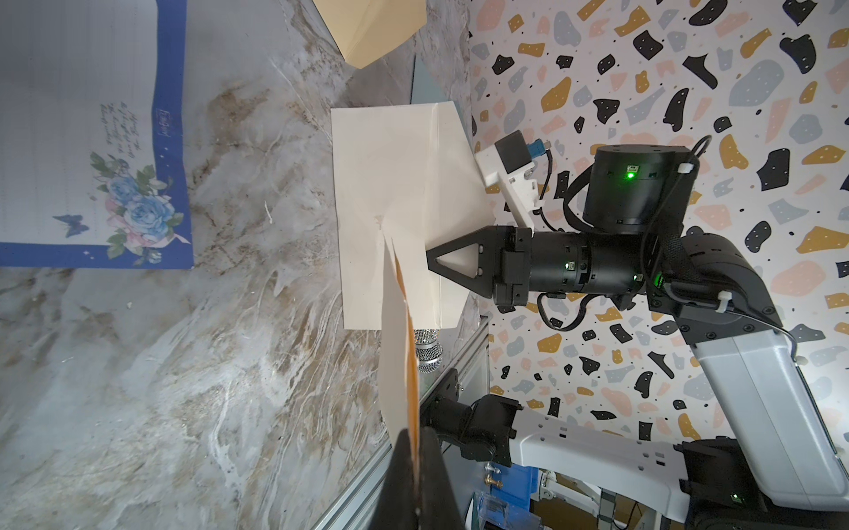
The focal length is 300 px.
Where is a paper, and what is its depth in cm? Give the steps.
Position in the image: (411, 194)
Edges: (338, 221), (491, 212)
Size in the image = sqrt((491 - 338)^2 + (221 - 212)^2) = 153 px
Physical size ≈ 16.0 cm
Distance = focal length * physical size / size in the image = 300 * 16.0 / 153 = 31.4 cm
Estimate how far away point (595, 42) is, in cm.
52.5
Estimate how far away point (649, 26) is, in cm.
49.0
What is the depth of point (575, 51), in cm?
54.2
